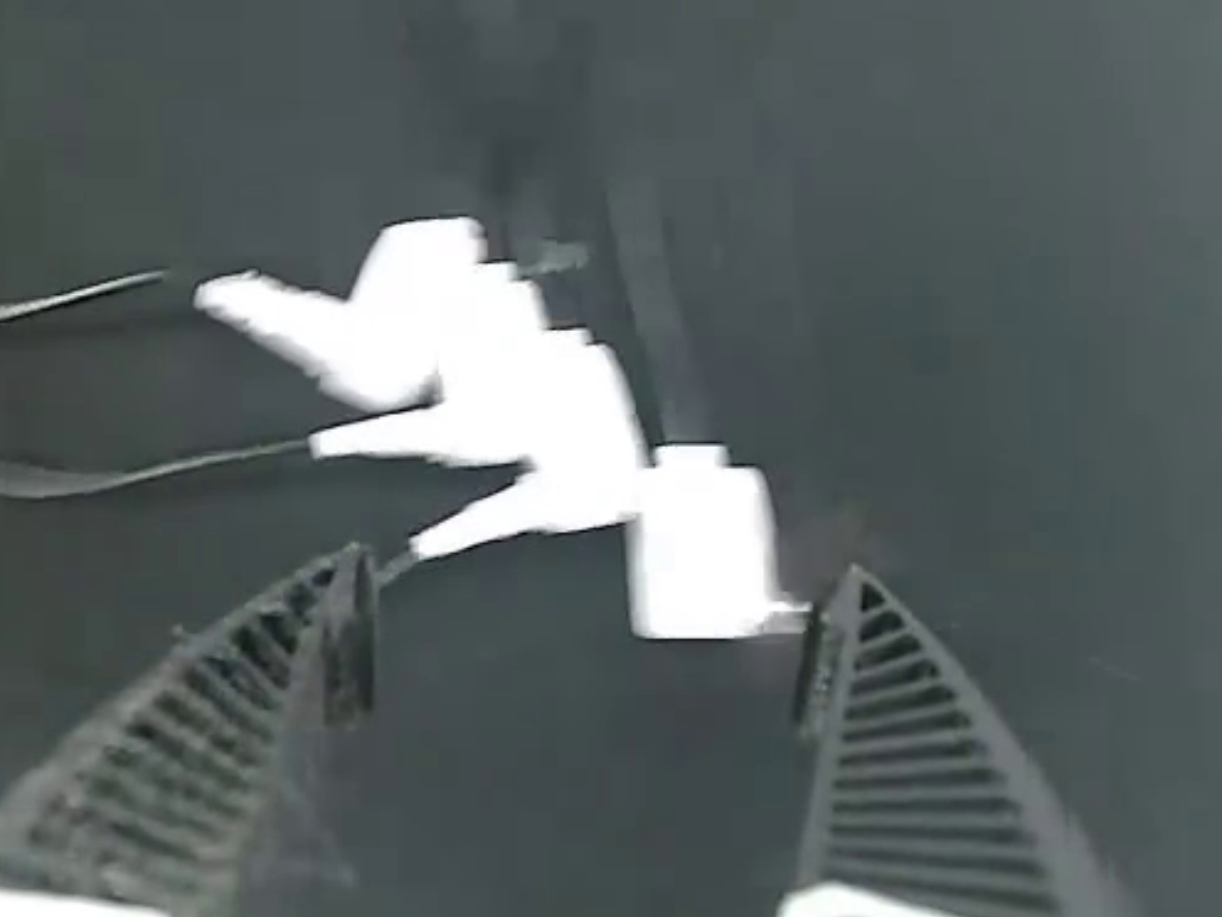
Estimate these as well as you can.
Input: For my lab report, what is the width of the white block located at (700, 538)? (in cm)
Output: The width of the white block located at (700, 538) is 4.5 centimetres.
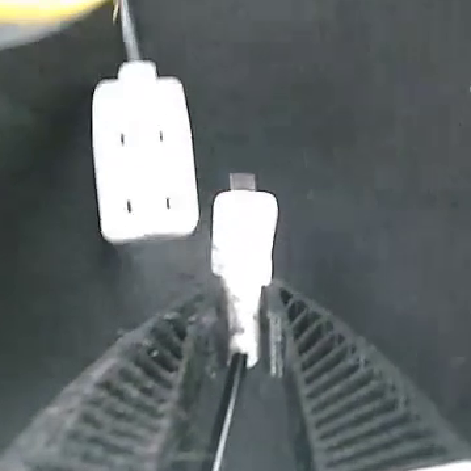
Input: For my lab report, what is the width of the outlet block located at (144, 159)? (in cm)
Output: The width of the outlet block located at (144, 159) is 3.0 centimetres.
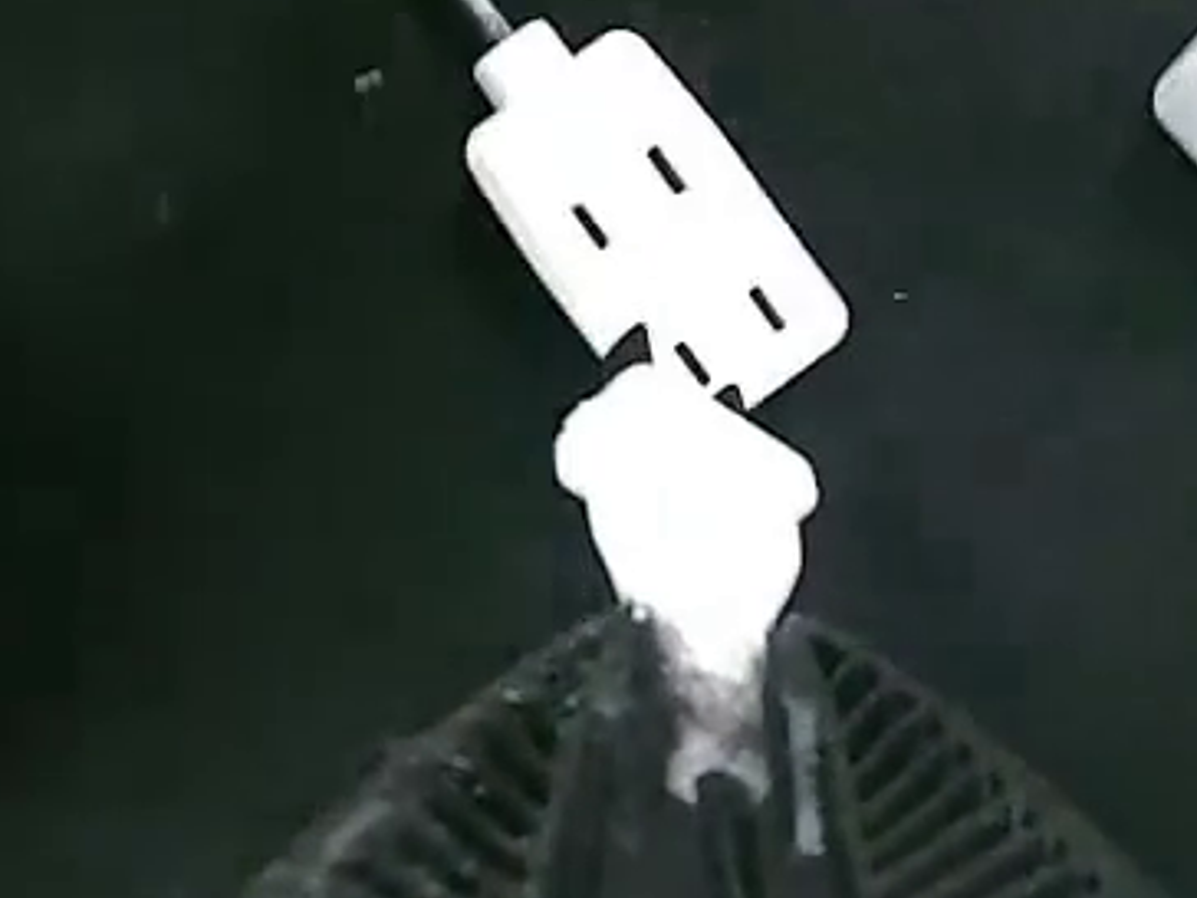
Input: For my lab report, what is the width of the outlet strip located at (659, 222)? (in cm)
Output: The width of the outlet strip located at (659, 222) is 3.0 centimetres.
